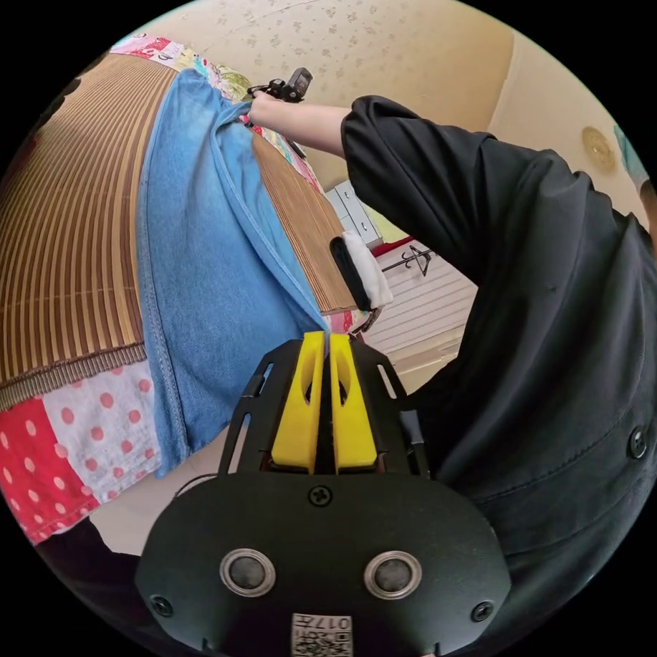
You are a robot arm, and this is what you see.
(1) What is the depth value of the point at (x=390, y=271) (inches)? Round it. Use a full sentence.
Solution: The image puts the point at (x=390, y=271) at a depth of 96 in.
(2) If you measured from the camera, would the point at (x=448, y=271) or the point at (x=310, y=517) be closer? Use a full sentence.
Solution: Of the point at (x=448, y=271) and the point at (x=310, y=517), the one in front from the camera's view is the point at (x=310, y=517).
(3) Which is the far one, the point at (x=347, y=370) or the point at (x=274, y=449)? Use a full sentence.
Solution: Between the point at (x=347, y=370) and the point at (x=274, y=449), the one lying at greater depth is the point at (x=347, y=370).
